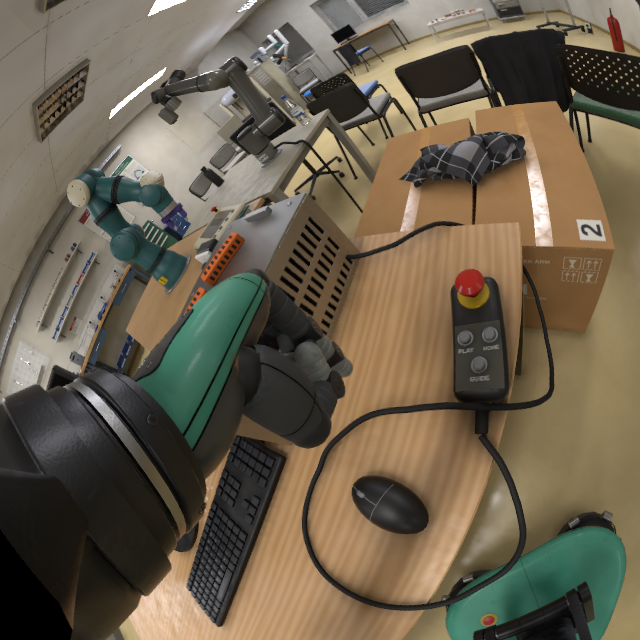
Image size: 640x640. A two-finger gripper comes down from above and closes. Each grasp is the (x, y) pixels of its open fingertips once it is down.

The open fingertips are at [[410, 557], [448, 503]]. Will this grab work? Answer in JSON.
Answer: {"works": false, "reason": "misses"}

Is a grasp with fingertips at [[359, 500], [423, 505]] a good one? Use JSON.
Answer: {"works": false, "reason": "too_narrow"}

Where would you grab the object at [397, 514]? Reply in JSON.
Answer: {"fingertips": [[372, 529], [408, 478]]}

